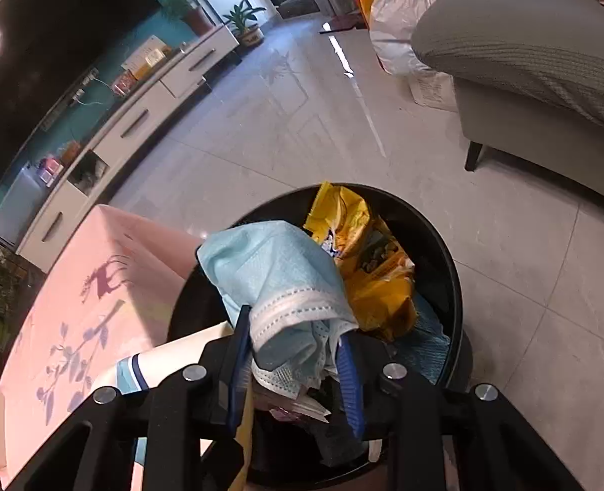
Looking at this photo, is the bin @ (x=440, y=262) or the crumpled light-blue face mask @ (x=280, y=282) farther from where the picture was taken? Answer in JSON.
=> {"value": "bin"}
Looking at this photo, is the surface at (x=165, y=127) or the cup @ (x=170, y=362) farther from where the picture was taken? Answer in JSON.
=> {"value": "surface at (x=165, y=127)"}
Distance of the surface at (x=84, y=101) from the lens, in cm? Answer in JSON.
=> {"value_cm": 151.0}
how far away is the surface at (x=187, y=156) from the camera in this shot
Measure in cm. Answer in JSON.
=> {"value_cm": 143.7}
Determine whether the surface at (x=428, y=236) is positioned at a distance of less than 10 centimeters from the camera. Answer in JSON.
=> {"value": false}
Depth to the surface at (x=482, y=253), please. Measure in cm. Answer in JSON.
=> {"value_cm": 56.5}
